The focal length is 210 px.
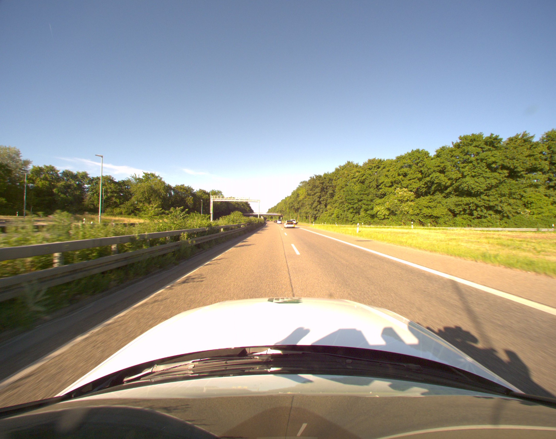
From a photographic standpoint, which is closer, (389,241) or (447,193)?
(389,241)

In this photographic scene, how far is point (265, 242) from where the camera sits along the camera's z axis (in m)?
14.0

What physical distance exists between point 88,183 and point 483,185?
102 m

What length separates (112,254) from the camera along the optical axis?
17.1ft

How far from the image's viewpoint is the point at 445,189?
34.7 m

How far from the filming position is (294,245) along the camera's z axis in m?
12.3

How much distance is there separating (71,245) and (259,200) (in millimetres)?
67436

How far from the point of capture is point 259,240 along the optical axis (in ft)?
52.5

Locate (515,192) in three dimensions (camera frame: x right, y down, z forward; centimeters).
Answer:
(3153, -338, 2801)

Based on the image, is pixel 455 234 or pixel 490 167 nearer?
pixel 455 234

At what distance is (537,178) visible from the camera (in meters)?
27.0

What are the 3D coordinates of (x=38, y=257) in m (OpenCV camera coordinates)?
(-4.58, 0.73, 3.91)

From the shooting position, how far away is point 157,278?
556 cm

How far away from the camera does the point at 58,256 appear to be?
169 inches

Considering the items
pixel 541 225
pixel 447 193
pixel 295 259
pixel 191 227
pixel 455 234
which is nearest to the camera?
pixel 295 259

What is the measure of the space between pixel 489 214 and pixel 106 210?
310 ft

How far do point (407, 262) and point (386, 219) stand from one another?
1478 inches

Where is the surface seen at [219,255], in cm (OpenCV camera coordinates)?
(-269, 161, 907)

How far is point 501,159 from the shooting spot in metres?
27.4

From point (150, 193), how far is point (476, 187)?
3462 inches

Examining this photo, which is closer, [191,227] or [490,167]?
[191,227]

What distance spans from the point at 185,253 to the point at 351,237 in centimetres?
1349

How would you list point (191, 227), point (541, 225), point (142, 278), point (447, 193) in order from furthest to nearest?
1. point (447, 193)
2. point (541, 225)
3. point (191, 227)
4. point (142, 278)
